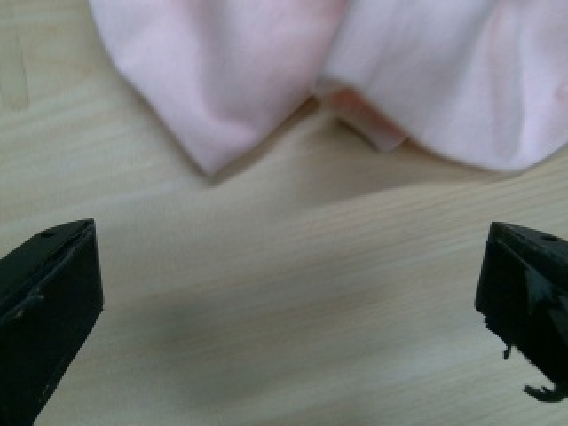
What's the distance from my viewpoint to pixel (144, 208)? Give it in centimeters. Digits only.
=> 12.7
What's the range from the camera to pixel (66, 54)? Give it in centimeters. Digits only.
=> 13.5
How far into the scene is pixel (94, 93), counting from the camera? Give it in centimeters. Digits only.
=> 13.3
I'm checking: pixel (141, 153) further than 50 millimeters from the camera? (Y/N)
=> Y
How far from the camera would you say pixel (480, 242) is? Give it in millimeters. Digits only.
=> 136
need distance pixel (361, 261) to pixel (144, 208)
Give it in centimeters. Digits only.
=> 7.5
